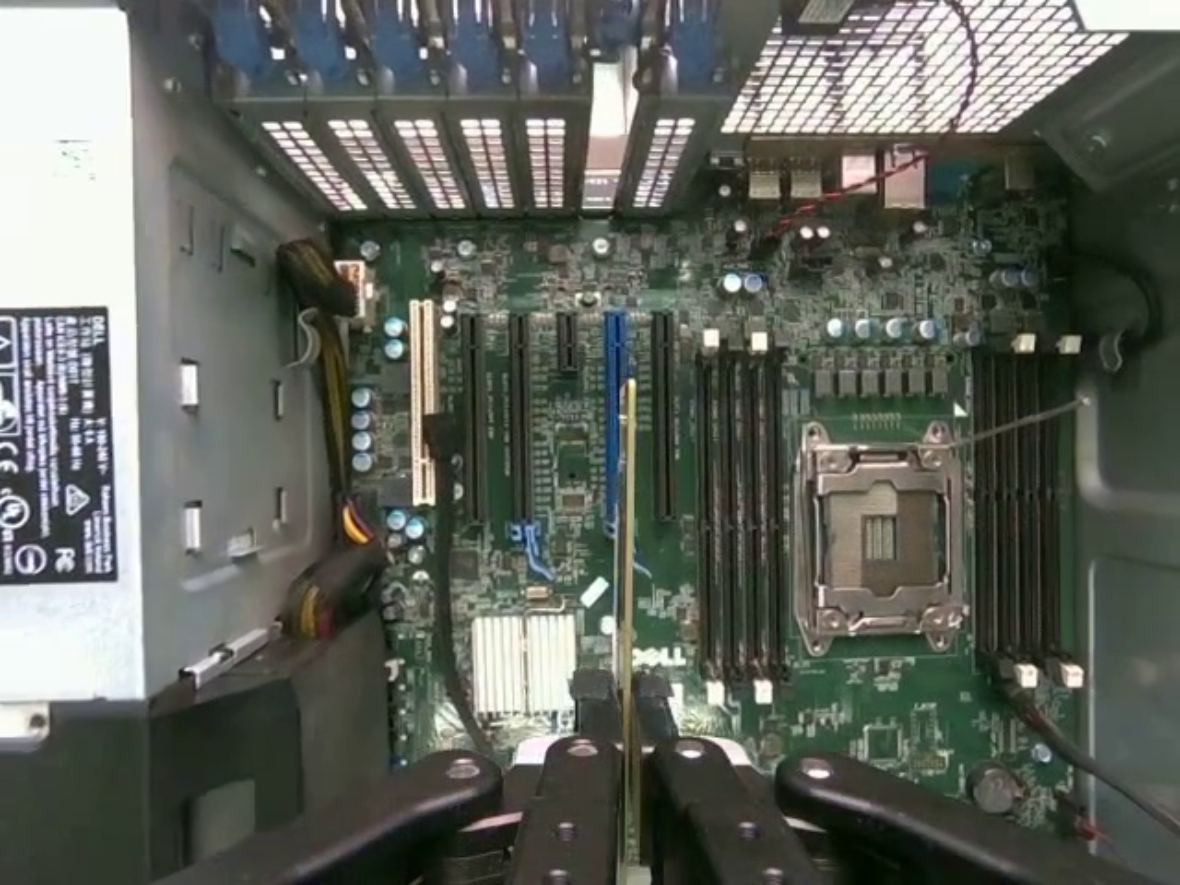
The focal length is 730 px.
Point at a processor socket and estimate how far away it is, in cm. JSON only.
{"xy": [878, 507], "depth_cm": 32.1}
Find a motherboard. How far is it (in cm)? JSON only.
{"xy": [808, 358], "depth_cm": 32.2}
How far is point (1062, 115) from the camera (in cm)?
26.4
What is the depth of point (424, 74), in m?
0.206
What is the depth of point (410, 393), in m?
0.312
